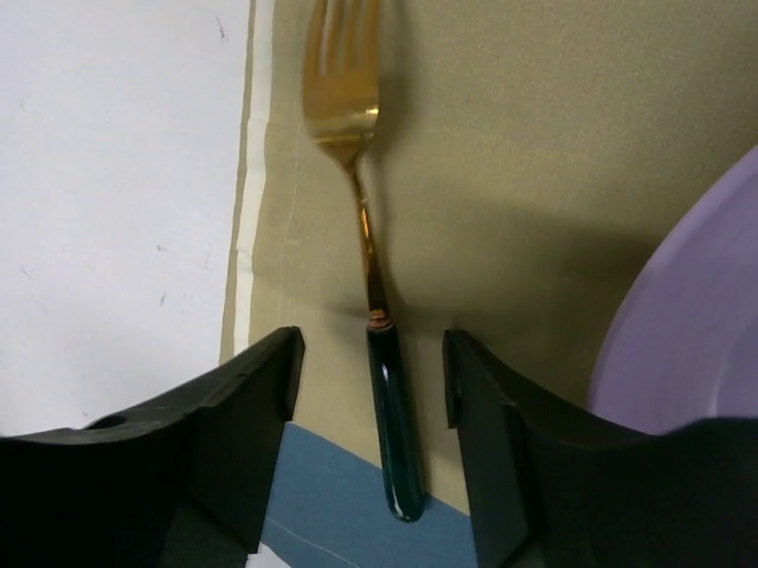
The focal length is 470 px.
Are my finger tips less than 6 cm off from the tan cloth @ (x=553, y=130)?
no
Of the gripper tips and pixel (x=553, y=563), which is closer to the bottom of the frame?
pixel (x=553, y=563)
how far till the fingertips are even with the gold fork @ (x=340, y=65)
~0.041 m
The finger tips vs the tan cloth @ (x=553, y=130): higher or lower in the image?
lower
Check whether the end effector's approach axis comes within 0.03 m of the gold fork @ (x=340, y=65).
no
